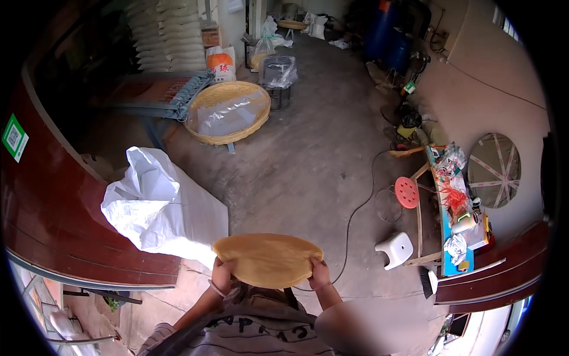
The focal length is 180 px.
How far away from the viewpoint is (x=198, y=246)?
1432 mm

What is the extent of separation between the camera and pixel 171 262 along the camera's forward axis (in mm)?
1063

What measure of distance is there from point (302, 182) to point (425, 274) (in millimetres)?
1599

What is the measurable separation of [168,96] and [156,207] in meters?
1.25

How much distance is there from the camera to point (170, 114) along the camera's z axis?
45.35 inches

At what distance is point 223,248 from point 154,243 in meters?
0.35

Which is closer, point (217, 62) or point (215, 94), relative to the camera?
point (215, 94)

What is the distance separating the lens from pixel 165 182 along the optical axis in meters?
0.65

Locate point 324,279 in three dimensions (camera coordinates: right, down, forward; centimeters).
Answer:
(12.8, 27.2, 43.5)

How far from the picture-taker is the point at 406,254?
3.837ft

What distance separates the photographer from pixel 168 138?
170.7cm

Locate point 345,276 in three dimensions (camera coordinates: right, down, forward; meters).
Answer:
(0.555, 0.789, 1.272)

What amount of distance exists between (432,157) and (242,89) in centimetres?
198.3

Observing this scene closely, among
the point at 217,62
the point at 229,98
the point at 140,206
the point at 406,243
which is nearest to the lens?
the point at 140,206

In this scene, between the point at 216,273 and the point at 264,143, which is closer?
the point at 216,273

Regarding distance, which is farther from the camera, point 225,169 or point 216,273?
point 225,169

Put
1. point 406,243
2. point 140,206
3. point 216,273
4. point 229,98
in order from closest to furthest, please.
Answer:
point 216,273 → point 140,206 → point 406,243 → point 229,98

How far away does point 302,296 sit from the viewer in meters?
1.06

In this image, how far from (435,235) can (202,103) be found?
303.0cm

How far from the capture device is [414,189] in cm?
133.7

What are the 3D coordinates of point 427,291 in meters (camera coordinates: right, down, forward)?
(1.590, 1.197, 1.157)

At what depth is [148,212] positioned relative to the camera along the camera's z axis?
49.8 cm

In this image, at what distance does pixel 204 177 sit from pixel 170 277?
92.8cm
